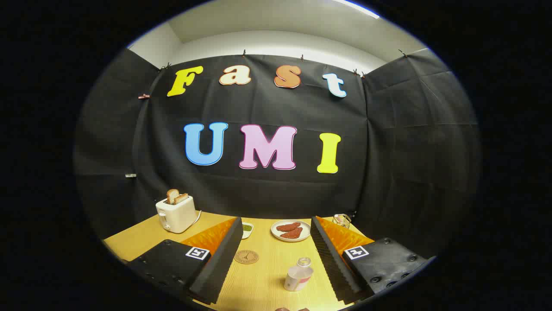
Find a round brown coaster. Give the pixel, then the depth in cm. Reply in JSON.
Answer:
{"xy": [246, 256], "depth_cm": 38.8}

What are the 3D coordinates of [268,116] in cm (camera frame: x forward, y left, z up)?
(85.8, 6.8, 32.7)

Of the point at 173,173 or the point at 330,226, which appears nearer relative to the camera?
the point at 330,226

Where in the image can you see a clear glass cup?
(341, 219)

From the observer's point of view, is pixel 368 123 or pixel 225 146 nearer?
pixel 225 146

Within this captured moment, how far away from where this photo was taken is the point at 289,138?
0.873 m

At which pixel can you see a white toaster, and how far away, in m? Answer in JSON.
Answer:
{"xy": [176, 214], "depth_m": 0.447}

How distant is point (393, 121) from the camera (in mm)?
736

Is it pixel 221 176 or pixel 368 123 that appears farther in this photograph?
pixel 368 123

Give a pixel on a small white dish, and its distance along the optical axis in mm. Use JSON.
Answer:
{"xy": [247, 229], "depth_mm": 613}

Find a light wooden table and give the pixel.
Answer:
[262, 280]

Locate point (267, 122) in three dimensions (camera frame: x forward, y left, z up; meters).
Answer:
(0.857, 0.075, 0.283)

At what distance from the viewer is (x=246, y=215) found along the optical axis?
838 mm

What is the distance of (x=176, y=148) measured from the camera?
0.772 meters

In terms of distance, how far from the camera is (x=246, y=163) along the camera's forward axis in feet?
2.746

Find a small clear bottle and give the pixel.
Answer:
(298, 276)

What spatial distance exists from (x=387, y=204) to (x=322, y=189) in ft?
1.673

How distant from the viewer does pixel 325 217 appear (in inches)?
35.91

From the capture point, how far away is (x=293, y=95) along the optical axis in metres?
0.883

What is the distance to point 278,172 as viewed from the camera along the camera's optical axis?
34.05 inches

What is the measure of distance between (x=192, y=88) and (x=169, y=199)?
889 millimetres

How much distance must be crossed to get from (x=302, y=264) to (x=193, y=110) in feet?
3.706

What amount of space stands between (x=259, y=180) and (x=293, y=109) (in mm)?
570
